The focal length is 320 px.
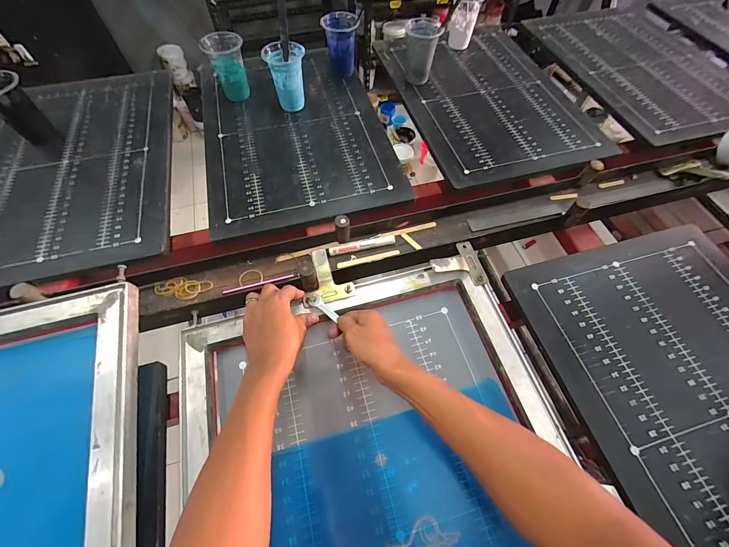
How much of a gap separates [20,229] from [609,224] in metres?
1.279

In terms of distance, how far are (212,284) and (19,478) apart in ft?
1.032

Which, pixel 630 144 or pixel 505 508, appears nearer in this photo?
pixel 505 508

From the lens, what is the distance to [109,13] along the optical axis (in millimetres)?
1758

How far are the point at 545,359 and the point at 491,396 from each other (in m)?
0.112

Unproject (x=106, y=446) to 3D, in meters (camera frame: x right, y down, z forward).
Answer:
(-0.287, 0.192, 0.354)

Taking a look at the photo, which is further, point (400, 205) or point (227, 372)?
point (400, 205)

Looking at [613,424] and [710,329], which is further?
[710,329]

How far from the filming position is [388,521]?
37.9 cm

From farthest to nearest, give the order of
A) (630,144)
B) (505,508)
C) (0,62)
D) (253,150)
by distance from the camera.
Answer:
(0,62)
(630,144)
(253,150)
(505,508)

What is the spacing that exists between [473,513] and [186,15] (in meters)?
2.644

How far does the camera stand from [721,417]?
44.1cm

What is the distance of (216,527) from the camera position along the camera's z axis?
254 mm

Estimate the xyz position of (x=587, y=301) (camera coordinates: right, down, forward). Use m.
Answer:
(0.367, 0.046, 0.525)

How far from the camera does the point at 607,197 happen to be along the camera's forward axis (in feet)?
2.203

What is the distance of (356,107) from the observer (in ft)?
2.563

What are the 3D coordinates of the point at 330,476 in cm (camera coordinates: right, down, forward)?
(-4.3, 25.6, 40.2)

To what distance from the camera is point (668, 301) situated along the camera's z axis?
0.541 meters

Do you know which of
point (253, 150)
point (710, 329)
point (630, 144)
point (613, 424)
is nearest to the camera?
point (613, 424)

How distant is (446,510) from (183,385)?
373 millimetres

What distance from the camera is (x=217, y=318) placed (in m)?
0.480

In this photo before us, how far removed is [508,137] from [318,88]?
1.601 feet

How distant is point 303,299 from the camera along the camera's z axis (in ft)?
1.601
